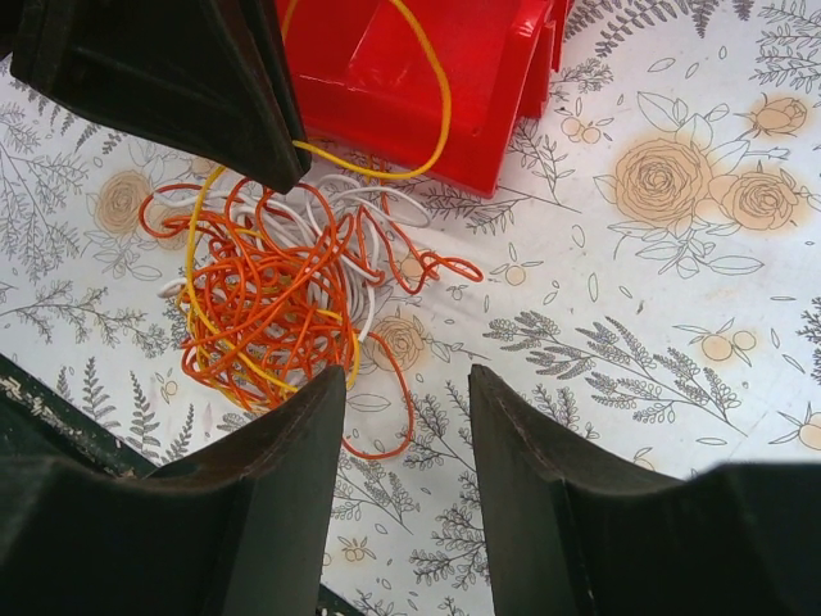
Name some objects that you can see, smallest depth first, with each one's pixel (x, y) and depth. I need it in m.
1. orange cord: [279, 376], 0.221 m
2. red plastic bin: [363, 81], 0.268 m

